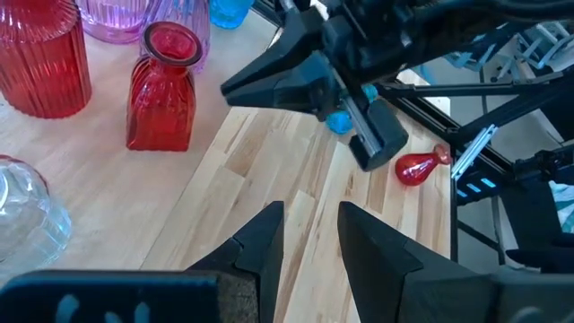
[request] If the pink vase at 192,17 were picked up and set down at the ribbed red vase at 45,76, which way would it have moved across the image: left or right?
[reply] left
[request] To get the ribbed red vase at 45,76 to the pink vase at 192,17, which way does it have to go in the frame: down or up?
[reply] up
